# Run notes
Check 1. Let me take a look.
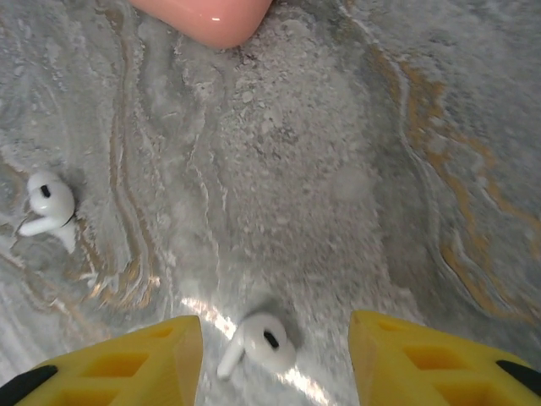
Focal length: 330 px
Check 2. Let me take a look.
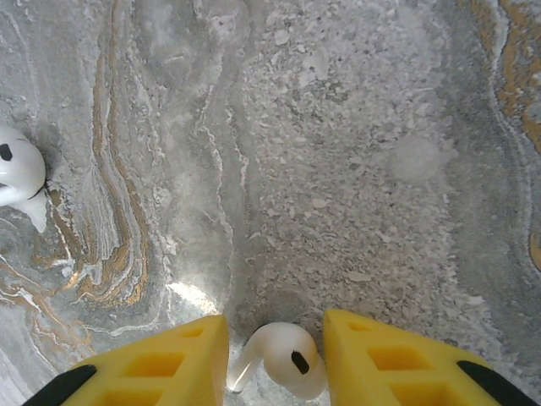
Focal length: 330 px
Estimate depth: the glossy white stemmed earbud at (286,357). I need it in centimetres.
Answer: about 8.8 centimeters
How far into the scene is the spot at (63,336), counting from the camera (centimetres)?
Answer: about 11.8 centimeters
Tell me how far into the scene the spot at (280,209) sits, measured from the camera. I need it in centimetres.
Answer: about 9.3 centimeters
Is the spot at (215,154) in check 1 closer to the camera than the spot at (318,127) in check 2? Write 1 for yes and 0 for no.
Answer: 0
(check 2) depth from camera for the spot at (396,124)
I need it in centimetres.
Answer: about 8.3 centimeters
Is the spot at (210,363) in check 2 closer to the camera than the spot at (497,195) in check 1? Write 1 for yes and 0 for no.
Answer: 1
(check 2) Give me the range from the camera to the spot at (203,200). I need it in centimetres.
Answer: about 9.8 centimeters
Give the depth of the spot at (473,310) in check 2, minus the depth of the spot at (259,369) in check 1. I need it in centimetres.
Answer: -4.0 centimeters
